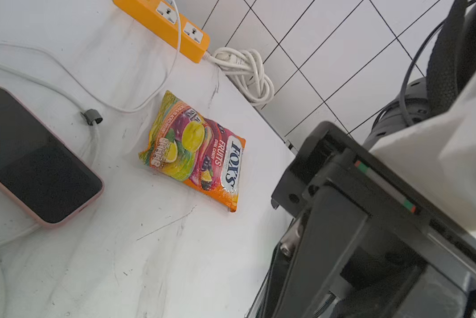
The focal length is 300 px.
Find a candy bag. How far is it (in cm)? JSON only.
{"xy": [194, 149], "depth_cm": 42.2}
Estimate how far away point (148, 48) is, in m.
0.493
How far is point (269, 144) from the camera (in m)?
0.601
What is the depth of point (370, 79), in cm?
54.8
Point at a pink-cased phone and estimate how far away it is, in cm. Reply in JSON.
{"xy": [45, 223], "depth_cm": 29.5}
